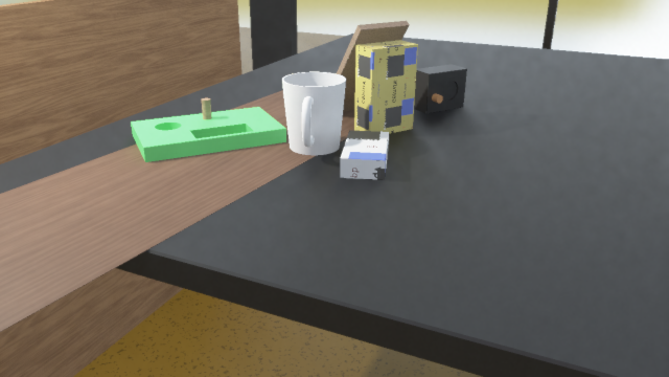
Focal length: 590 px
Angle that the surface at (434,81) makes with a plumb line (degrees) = 0
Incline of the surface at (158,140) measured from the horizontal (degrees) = 2
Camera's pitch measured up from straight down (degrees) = 66
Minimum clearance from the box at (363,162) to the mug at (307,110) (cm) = 1.0
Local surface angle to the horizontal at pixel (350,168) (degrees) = 90
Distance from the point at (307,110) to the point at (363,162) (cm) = 8.5
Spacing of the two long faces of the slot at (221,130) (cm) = 3.4
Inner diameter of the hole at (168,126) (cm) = 3.2
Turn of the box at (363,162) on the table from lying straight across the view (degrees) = 83
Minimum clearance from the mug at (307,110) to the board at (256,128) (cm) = 0.7
